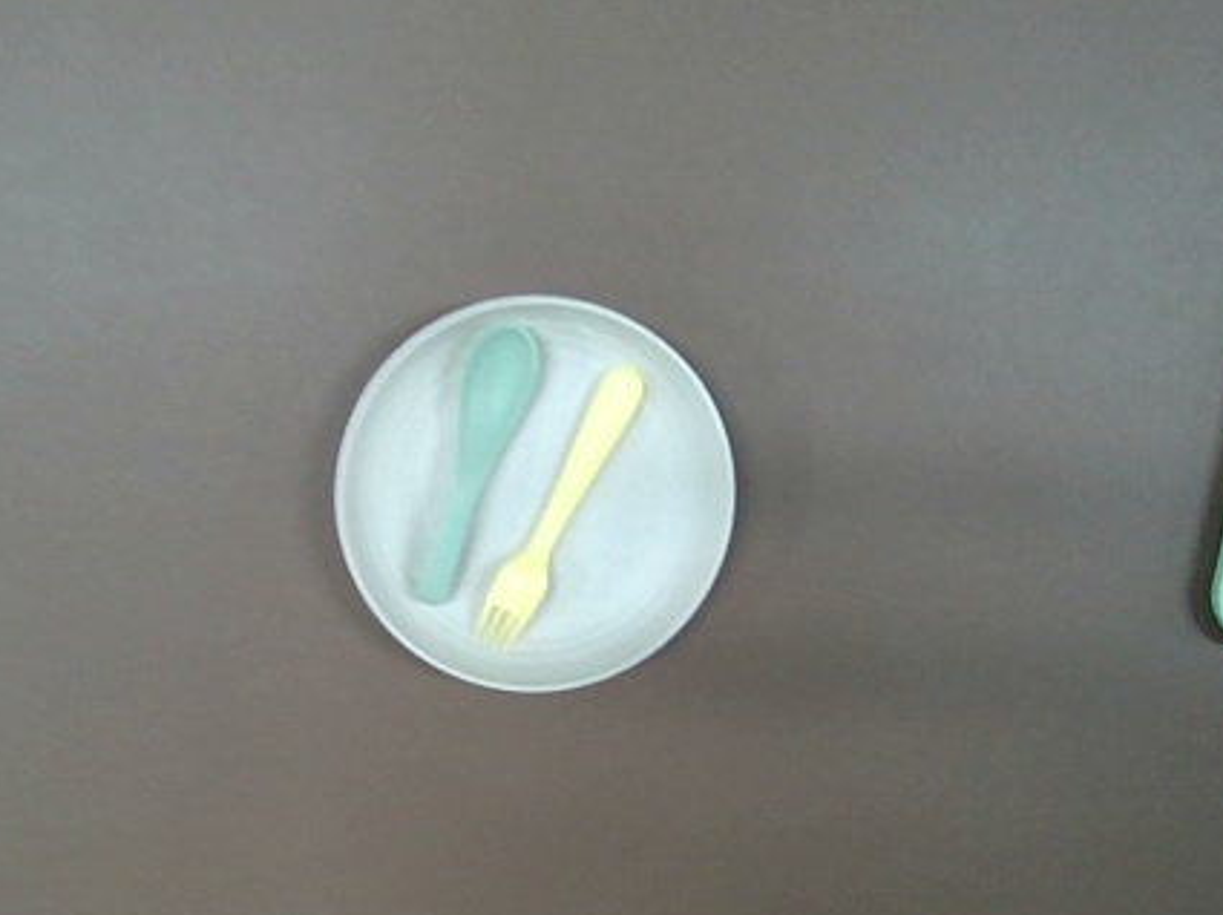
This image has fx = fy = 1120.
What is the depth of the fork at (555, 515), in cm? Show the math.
True size ≈ 15.8 cm
Edges: (492, 642), (630, 366)
Size in the image = √((630 - 492)² + (642 - 366)²) = 309 px
Distance = focal length · true size / size in the image = 1120 · 15.8 / 309 = 57.3 cm
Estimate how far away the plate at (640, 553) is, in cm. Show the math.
True size ≈ 20.3 cm
Edges: (335, 493), (732, 493)
Size in the image = 732 - 335 = 397 px
Distance = focal length · true size / size in the image = 1120 · 20.3 / 397 = 57.3 cm
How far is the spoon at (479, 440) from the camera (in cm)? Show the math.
True size ≈ 14.8 cm
Edges: (425, 603), (517, 327)
Size in the image = √((517 - 425)² + (603 - 327)²) = 291 px
Distance = focal length · true size / size in the image = 1120 · 14.8 / 291 = 57.0 cm
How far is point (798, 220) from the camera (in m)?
0.556
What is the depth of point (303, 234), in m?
0.550
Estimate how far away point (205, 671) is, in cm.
60.1
